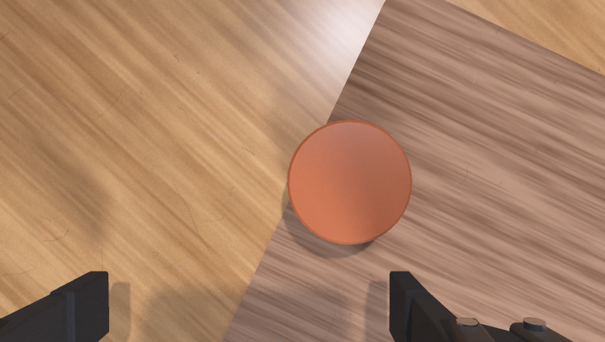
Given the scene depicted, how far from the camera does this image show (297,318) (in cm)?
16.7

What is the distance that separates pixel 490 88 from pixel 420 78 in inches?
1.13

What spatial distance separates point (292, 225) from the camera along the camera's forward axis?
0.167 metres

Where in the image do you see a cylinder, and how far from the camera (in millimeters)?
[349,182], 136 millimeters

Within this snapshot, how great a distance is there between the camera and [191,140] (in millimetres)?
167

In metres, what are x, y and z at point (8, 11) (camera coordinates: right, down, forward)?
(-0.122, -0.066, 0.167)

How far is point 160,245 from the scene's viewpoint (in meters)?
0.168

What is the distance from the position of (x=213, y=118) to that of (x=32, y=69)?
7.8cm

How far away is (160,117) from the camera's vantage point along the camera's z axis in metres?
0.167

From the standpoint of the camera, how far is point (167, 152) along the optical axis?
6.59 inches

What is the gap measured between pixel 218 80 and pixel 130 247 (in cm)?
7.9

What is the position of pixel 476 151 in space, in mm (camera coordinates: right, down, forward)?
(71, -8, 165)

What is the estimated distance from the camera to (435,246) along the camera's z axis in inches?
6.53

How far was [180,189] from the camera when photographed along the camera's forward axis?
0.550 ft
